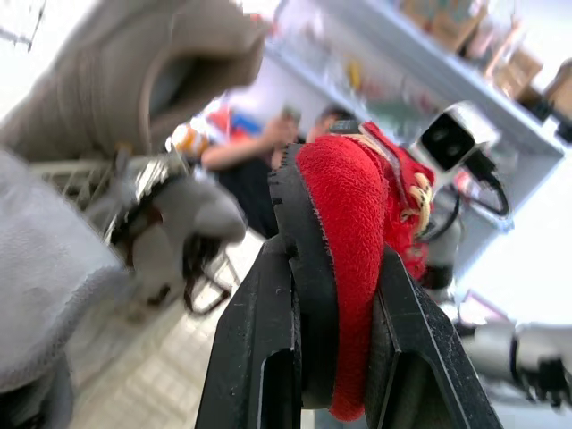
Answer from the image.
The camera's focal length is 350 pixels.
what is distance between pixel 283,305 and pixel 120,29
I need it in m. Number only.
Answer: 0.172
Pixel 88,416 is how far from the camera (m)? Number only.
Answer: 0.272
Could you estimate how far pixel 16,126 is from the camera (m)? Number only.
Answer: 0.166
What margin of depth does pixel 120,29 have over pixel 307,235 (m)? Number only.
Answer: 0.099
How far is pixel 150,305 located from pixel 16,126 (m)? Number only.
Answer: 0.119
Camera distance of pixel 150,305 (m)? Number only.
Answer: 0.218
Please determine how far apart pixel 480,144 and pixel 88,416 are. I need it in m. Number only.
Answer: 0.375
